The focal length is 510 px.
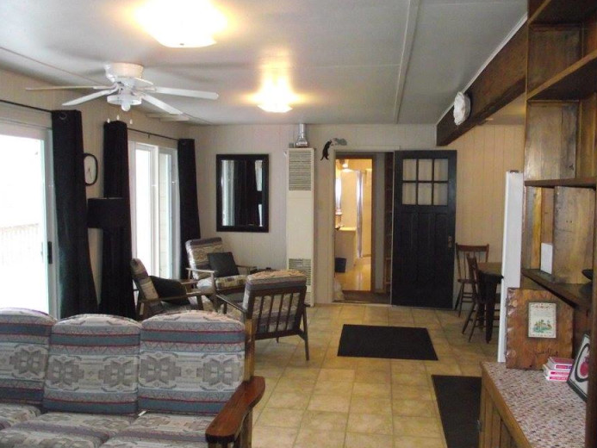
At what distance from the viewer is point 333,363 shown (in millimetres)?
4665

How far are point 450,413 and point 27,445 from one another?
2681 mm

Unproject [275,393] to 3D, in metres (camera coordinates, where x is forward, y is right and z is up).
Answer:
(3.96, -0.18, -1.33)

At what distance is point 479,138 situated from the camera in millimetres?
6663

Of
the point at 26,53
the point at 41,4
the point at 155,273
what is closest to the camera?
the point at 41,4

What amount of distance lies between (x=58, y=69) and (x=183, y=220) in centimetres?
320

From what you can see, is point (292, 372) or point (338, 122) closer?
point (292, 372)

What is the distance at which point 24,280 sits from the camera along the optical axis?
164 inches

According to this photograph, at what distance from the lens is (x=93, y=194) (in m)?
4.84

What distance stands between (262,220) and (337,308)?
1592 mm

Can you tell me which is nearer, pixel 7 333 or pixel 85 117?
pixel 7 333

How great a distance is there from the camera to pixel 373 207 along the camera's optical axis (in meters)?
8.08

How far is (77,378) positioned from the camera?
260cm

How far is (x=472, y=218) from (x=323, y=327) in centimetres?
256

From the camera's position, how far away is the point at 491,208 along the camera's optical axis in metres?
6.73

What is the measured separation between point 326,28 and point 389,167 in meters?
5.31

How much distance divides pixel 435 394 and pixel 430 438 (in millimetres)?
758

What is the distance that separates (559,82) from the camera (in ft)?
5.46

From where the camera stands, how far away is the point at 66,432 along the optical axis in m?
2.33

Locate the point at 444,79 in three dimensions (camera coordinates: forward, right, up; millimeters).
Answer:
(3882, 1117, 1107)

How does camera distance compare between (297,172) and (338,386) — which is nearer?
(338,386)

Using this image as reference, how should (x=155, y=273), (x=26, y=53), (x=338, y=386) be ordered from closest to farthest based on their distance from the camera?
1. (x=26, y=53)
2. (x=338, y=386)
3. (x=155, y=273)

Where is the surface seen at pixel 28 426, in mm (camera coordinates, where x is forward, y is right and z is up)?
(2383, -1274, -955)
